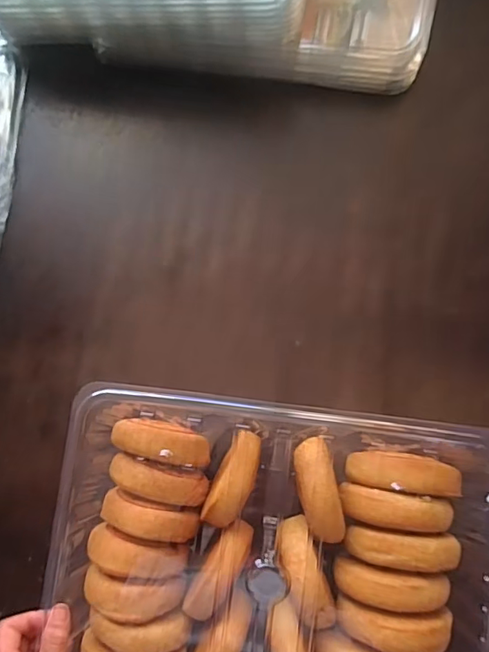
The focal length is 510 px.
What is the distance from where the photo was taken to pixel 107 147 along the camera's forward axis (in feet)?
2.15

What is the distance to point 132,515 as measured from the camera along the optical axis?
0.46 metres

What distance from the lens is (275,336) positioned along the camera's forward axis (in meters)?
0.61

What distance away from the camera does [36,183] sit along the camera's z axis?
25.48 inches

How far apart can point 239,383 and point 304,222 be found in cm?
20.2

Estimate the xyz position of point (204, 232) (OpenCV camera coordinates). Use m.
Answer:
(-0.051, -0.111, 0.632)

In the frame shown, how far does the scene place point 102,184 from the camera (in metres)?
0.64

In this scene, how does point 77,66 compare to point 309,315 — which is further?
point 77,66

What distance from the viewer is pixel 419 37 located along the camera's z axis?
0.64m

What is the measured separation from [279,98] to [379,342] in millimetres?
326

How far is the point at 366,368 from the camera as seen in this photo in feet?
1.95

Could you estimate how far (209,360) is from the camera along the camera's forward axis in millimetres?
610

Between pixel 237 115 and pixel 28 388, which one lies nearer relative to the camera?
pixel 28 388

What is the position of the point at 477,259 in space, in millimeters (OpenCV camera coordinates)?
(261, -72, 626)

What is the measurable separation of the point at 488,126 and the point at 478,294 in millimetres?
198

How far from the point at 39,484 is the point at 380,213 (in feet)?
1.67

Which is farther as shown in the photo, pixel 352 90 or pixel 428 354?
pixel 352 90

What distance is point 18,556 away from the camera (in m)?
0.55

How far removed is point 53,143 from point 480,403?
0.60 m

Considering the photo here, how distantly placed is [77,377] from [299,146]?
15.15 inches

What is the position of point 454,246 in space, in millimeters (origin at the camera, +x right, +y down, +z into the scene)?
(236, -88, 628)
